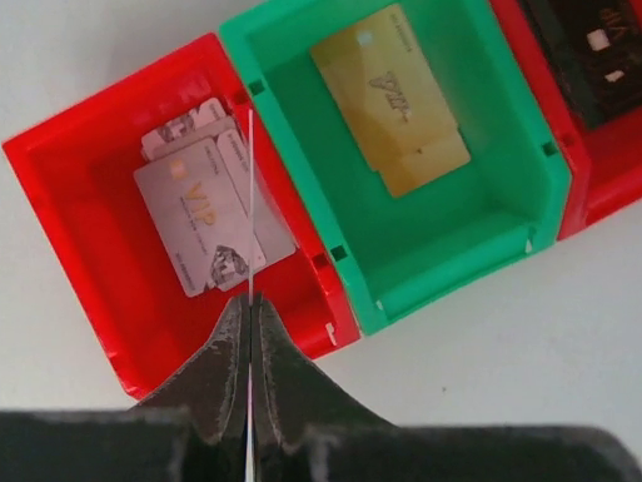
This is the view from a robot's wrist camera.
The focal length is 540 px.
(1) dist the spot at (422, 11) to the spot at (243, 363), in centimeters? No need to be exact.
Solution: roughly 27 cm
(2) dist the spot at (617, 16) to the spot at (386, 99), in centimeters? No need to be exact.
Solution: roughly 14 cm
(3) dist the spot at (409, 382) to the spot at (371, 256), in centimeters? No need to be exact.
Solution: roughly 9 cm
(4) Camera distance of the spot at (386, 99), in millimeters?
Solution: roughly 336 mm
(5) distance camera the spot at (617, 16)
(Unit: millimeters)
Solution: roughly 340 mm
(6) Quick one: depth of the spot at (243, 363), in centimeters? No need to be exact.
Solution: roughly 9 cm
